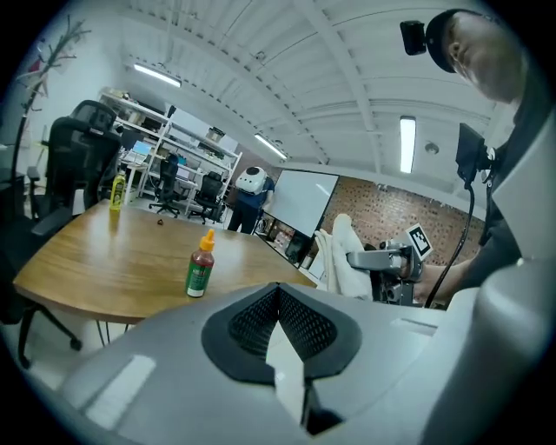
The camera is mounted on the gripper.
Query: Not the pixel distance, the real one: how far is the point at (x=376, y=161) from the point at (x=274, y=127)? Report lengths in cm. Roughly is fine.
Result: 264
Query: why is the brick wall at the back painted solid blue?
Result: it isn't blue, the brick wall is a reddish brown.
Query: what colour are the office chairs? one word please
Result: black
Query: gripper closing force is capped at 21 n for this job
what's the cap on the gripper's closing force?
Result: 21 n
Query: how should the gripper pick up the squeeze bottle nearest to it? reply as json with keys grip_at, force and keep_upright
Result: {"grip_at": "middle of the body", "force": "gentle", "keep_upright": true}
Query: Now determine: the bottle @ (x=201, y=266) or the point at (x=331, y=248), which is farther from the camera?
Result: bottle @ (x=201, y=266)
